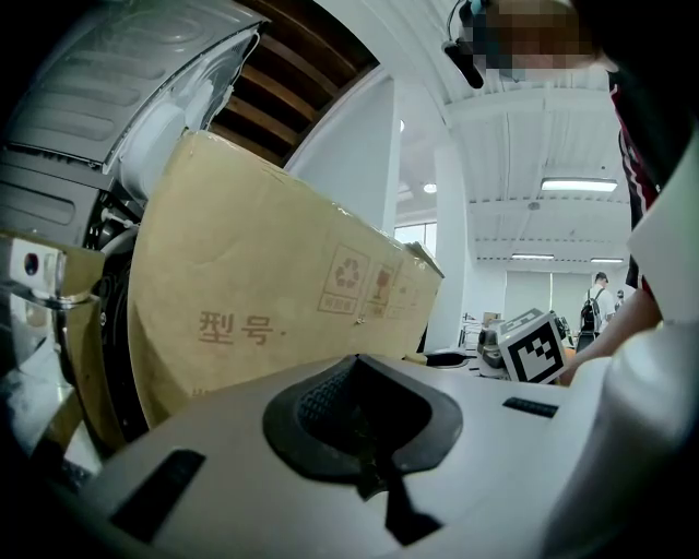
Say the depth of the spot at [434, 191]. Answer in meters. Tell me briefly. Approximately 2.652 meters.
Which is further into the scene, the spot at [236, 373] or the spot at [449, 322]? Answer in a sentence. The spot at [449, 322] is further away.
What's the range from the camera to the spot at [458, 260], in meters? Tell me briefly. Close to 1.172 meters.
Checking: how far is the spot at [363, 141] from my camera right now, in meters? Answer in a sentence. The depth is 0.848 meters.
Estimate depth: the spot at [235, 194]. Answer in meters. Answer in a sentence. That's 0.099 meters.
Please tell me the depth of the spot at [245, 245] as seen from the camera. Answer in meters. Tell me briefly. About 0.111 meters.
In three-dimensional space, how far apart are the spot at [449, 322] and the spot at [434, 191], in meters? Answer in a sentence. My estimate is 2.577 meters.
